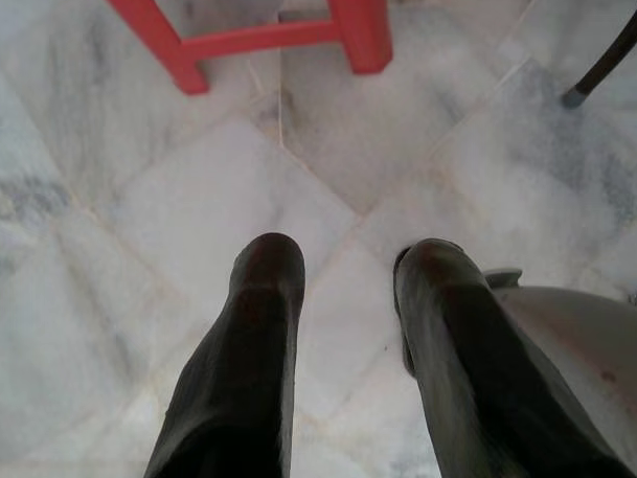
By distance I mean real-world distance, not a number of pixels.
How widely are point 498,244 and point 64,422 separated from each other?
0.773 meters

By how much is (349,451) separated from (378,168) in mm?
434

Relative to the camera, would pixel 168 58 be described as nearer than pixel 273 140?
Yes

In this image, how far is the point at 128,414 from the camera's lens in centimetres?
70.2

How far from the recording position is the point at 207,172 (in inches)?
26.43

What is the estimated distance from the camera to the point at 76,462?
2.367 feet

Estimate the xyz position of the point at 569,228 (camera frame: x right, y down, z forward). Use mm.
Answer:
(360, -15, 603)

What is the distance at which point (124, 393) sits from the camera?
2.301ft

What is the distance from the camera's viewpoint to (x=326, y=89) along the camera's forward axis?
0.643 m

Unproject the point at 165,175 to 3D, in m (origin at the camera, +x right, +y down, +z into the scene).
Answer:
(-0.246, -0.103, 0.682)

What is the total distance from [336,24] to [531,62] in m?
0.303

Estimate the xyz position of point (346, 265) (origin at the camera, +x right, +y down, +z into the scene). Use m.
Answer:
(0.043, 0.040, 0.641)

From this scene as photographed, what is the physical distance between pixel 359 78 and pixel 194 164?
28.9 centimetres

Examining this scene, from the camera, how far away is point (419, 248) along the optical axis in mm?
102

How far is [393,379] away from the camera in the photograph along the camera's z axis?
2.073 feet

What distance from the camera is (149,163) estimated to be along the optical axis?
27.02 inches

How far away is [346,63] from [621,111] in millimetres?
397

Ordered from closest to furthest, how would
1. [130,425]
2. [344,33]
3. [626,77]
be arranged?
1. [344,33]
2. [626,77]
3. [130,425]

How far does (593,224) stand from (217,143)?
57.2 cm

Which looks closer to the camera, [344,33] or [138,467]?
[344,33]

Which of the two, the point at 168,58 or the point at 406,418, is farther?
the point at 406,418

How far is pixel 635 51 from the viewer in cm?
58.8

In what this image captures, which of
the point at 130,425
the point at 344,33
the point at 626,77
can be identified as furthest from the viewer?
the point at 130,425
